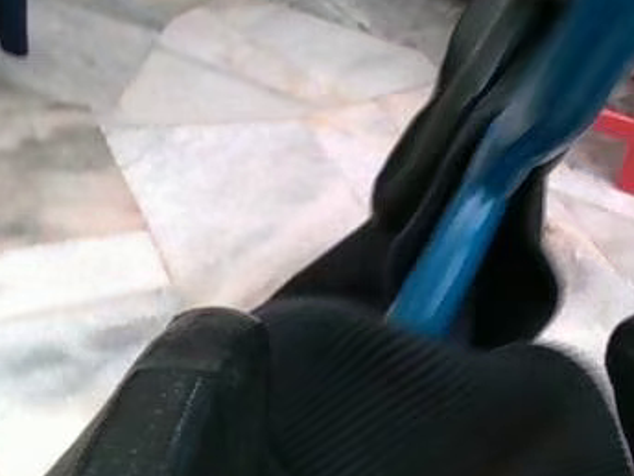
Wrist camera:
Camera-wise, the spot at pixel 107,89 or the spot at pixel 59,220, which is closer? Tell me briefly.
The spot at pixel 59,220, by the look of it.

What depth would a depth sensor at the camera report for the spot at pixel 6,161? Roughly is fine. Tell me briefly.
Estimated at 117 centimeters.

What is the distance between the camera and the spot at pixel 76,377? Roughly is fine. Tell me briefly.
The camera is 95 centimeters from the spot at pixel 76,377.

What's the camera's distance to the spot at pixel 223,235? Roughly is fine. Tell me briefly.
111 centimeters, roughly.

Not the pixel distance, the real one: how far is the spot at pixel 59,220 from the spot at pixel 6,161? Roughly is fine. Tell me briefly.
Roughly 15 centimeters in a straight line.

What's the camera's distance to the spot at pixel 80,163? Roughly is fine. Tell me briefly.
Its depth is about 118 centimeters.

